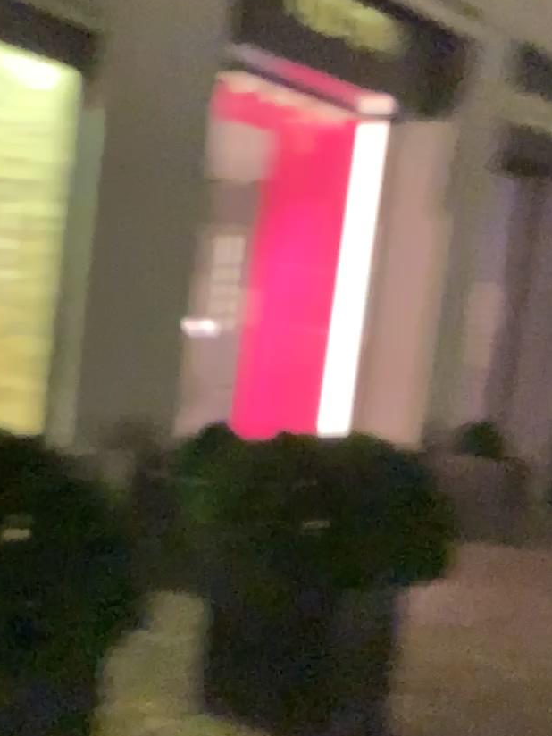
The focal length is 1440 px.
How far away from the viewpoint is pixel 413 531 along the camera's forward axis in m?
4.41

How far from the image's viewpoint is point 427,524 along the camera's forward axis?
175 inches

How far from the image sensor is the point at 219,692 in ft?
15.3

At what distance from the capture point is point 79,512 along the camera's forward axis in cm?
311
